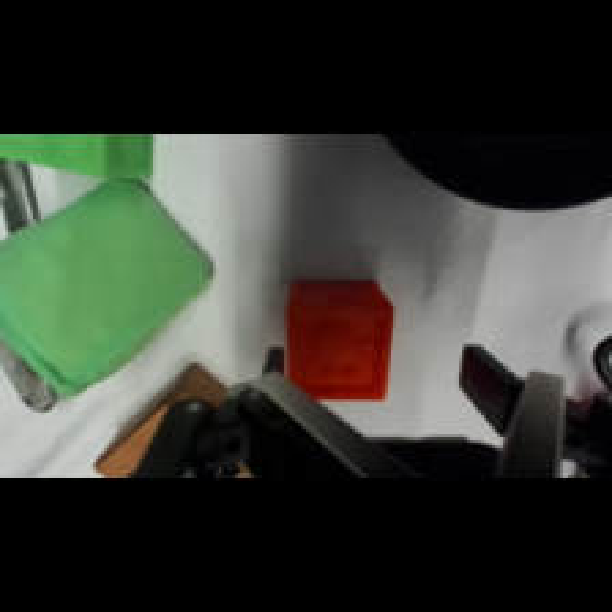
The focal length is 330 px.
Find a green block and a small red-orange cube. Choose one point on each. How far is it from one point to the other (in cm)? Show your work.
Green block: pixel (83, 290), depth ~ 16.7 cm
Small red-orange cube: pixel (340, 334), depth ~ 17.7 cm
Offset in the image plane ~ 13.3 cm
Depth offset = 17.7 - 16.7 = 1.0 cm
Distance = sqrt(offset in the image plane**2 + depth offset**2) = sqrt(13.3**2 + 1.0**2) = 13.3 cm
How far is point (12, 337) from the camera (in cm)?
15.5
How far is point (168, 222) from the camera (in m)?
0.196
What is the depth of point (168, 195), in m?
0.200
